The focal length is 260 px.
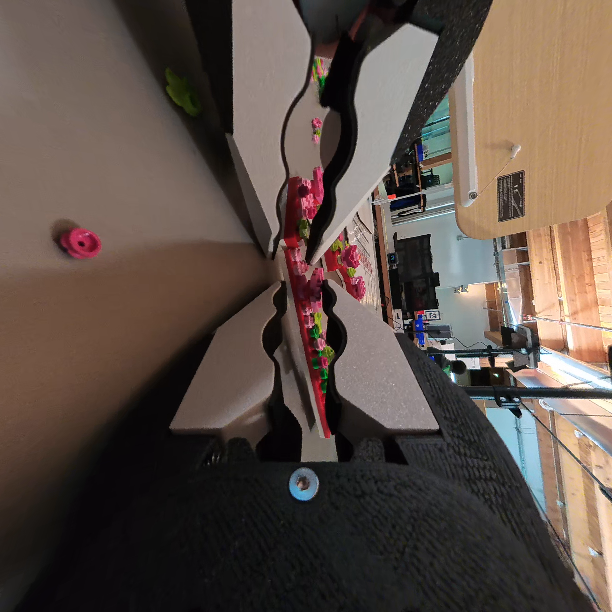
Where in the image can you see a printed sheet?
(364, 251)

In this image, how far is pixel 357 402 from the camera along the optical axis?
0.07 m

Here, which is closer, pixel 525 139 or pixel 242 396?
pixel 242 396

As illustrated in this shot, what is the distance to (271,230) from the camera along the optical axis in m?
0.12

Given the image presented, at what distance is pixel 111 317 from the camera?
7.2 centimetres

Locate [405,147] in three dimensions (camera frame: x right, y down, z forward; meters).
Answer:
(0.042, -0.067, 0.109)

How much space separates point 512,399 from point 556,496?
727.2cm

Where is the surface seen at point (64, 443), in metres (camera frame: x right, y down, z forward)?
(-0.057, 0.032, 0.060)

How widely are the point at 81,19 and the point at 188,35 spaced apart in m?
0.05

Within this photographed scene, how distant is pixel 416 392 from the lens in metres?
0.07

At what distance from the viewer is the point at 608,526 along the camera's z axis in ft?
13.33

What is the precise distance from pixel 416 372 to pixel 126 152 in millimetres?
114

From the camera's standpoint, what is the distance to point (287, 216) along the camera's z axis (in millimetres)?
145

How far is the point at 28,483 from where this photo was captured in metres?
0.05

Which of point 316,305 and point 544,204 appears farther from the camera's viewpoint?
point 544,204

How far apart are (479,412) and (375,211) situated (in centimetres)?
183.5

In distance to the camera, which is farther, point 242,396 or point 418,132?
point 418,132

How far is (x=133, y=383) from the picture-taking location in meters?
0.08
